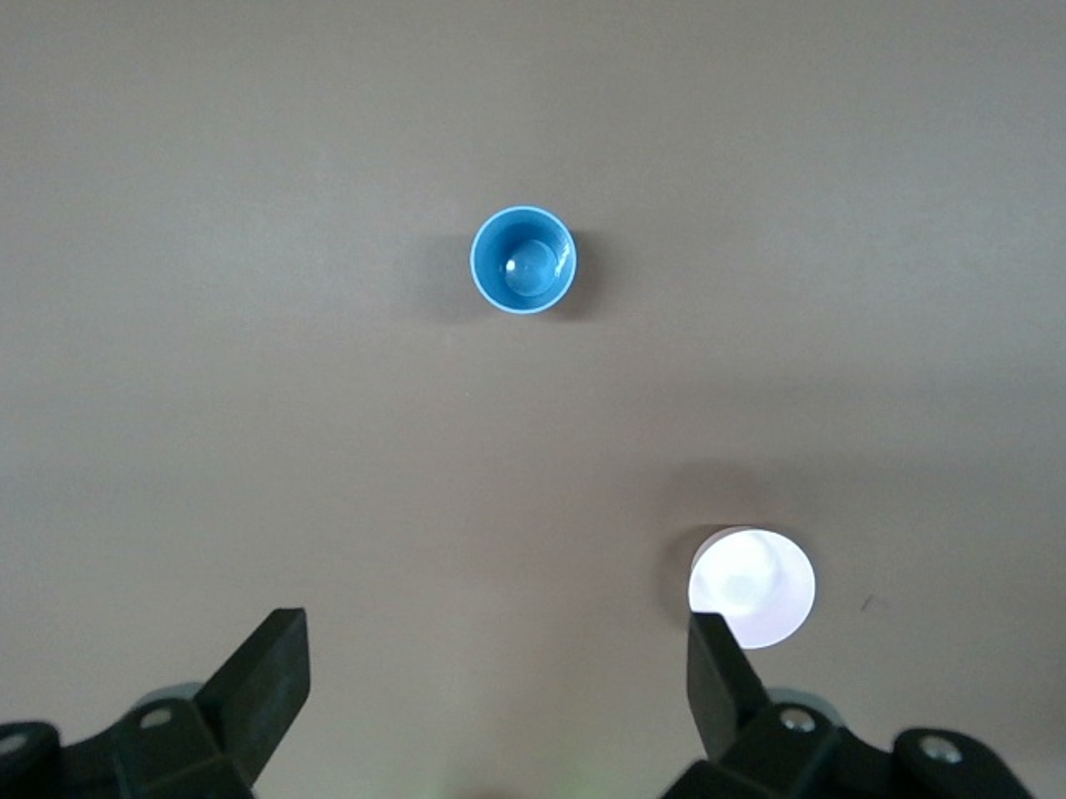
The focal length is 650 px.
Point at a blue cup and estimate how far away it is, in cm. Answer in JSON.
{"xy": [523, 253], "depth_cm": 60.0}
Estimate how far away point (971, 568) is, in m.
0.641
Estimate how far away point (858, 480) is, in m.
0.631
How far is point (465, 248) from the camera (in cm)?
60.7
